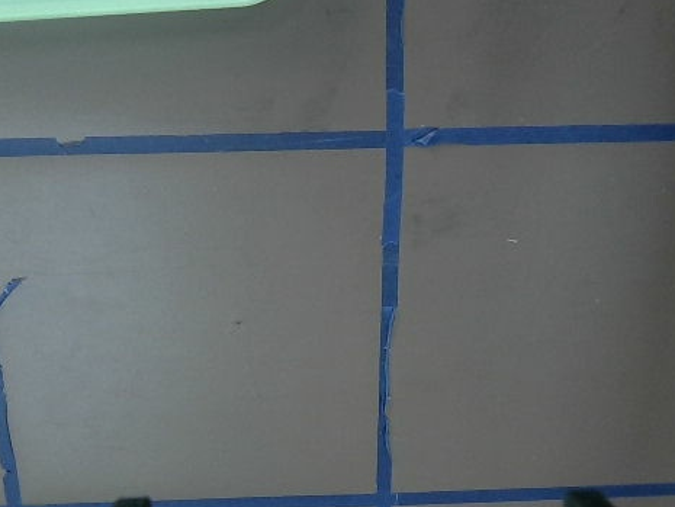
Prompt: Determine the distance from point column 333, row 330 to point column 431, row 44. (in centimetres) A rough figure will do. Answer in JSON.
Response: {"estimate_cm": 18}

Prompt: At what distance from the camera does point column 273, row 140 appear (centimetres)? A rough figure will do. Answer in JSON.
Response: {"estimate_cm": 38}

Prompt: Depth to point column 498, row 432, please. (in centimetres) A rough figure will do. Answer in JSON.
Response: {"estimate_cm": 45}

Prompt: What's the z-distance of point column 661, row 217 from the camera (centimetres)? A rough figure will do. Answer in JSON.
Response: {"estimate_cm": 41}

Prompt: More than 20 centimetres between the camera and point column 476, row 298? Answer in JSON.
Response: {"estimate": true}

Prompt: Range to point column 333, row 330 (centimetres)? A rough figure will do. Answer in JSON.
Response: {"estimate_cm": 42}

